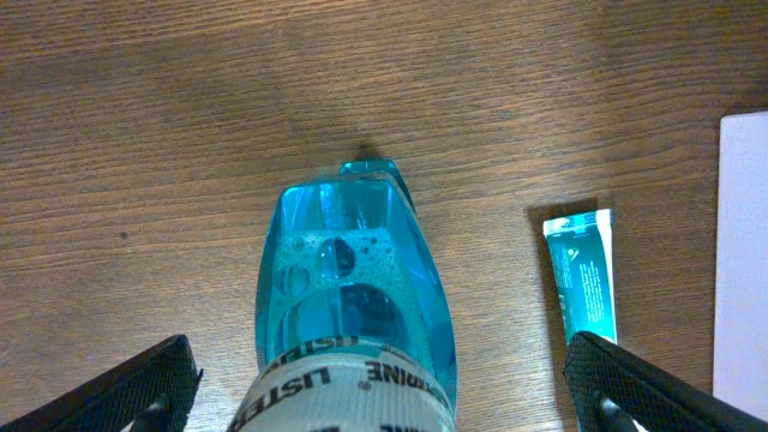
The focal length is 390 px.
Operator: After releasing the teal toothpaste tube, which way in the camera image should the wrist move to get to the blue bottle at 351,286, left or right? Return JSON.
Robot: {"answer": "left"}
Operator: If depth is the z coordinate along the optical axis, pointing away from the lens, is the depth of the teal toothpaste tube higher than that of the blue bottle at 351,286? Return JSON.
Robot: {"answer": "yes"}
Operator: If something were placed exactly halfway between the teal toothpaste tube and the blue bottle at 351,286, would it appear to the left of the teal toothpaste tube? Return JSON.
Robot: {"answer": "yes"}
